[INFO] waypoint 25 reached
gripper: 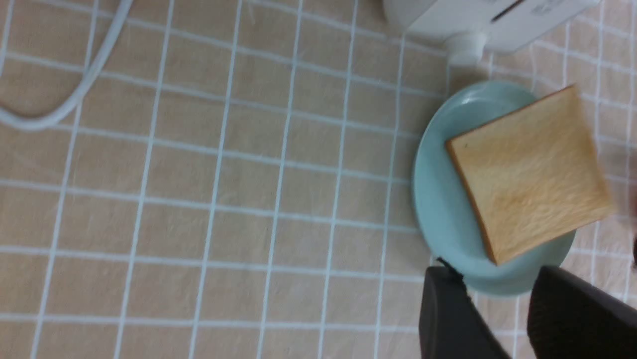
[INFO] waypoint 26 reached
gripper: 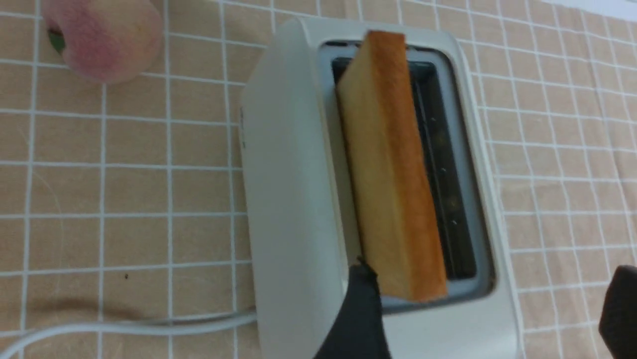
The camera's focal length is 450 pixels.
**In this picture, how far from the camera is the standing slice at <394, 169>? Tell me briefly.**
The camera is 20.2 cm from the standing slice at <394, 169>.

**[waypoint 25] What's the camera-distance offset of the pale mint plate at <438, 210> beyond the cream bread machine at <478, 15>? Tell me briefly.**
7.1 cm farther.

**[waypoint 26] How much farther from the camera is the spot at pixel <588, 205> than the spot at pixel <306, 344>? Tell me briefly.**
The spot at pixel <588, 205> sits 29.9 cm further back.

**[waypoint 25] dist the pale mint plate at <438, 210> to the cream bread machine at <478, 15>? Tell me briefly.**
Somewhere around 16.2 cm.

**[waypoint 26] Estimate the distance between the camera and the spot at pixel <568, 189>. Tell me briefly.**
I'd estimate 54.1 cm.

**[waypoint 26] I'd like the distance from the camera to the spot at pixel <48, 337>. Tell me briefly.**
Approximately 31.7 cm.

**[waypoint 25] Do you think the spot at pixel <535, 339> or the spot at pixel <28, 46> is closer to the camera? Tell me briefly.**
The spot at pixel <535, 339>, it seems.

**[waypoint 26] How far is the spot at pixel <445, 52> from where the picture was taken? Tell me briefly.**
The camera is 29.6 cm from the spot at pixel <445, 52>.

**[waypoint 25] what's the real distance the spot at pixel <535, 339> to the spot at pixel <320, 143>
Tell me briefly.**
approx 27.1 cm

